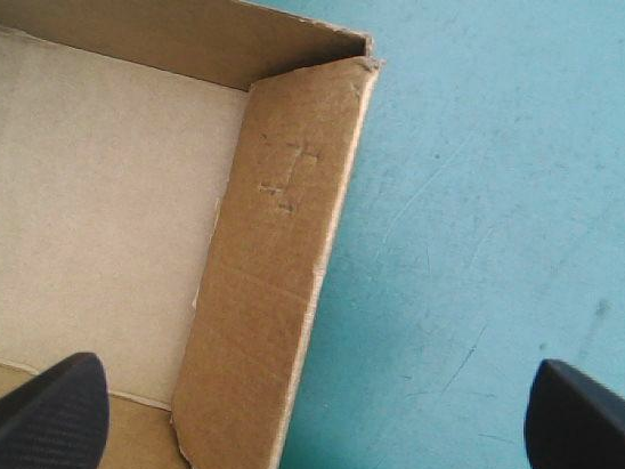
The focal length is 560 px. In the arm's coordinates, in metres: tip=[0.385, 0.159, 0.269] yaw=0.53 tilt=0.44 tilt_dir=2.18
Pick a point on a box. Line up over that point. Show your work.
Box: at (152, 153)
Spot straight below the gripper: (324, 332)
Offset right in the picture ≈ -0.097 m
Offset up in the picture ≈ 0.096 m
Picture right, in the arm's axes = (cos(yaw), sin(yaw)) = (cos(0.53), sin(0.53)) = (0.863, 0.506)
Picture up, in the arm's axes = (-sin(yaw), cos(yaw)) = (-0.506, 0.863)
Move = offset right × picture right + offset up × picture up = -0.097 × (0.863, 0.506) + 0.096 × (-0.506, 0.863) = (-0.132, 0.034) m
New position = tip + move = (0.385, 0.159) + (-0.132, 0.034) = (0.253, 0.193) m
Length of the move = √((-0.132)² + 0.034²) = 0.136 m
Lined up before the move (within 0.02 m)? 0.136 ≥ 0.02, so no
